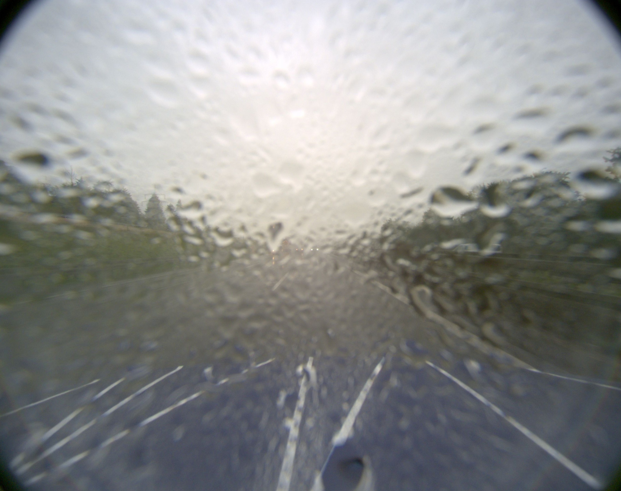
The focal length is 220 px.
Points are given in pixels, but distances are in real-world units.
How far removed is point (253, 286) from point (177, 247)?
76.5 feet

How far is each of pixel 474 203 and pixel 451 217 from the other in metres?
19.3

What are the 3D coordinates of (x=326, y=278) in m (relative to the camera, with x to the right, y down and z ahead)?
(0.69, 1.41, 10.03)

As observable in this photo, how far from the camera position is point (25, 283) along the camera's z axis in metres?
9.01

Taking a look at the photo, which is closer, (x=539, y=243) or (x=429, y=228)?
(x=539, y=243)

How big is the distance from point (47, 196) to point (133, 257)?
79585 millimetres

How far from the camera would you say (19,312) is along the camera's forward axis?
589 cm

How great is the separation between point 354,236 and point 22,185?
116m

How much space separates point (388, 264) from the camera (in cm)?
1205

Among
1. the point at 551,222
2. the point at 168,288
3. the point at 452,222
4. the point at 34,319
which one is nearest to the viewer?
the point at 34,319

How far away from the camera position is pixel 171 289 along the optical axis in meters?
8.92

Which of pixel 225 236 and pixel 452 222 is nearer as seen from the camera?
pixel 225 236

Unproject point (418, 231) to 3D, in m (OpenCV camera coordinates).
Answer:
(30.17, -4.71, 61.76)

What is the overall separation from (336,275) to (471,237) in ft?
134

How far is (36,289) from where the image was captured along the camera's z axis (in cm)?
938

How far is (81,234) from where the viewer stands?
18222 millimetres

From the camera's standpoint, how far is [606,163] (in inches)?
904

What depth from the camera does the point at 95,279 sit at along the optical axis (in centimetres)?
1206

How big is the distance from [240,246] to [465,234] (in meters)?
45.9

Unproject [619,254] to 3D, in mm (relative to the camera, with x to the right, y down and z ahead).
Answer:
(28873, 663, 20465)

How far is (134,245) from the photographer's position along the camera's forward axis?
2167 centimetres

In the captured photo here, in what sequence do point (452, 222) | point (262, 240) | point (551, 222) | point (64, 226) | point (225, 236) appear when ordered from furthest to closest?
1. point (262, 240)
2. point (452, 222)
3. point (225, 236)
4. point (551, 222)
5. point (64, 226)

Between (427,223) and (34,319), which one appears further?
(427,223)
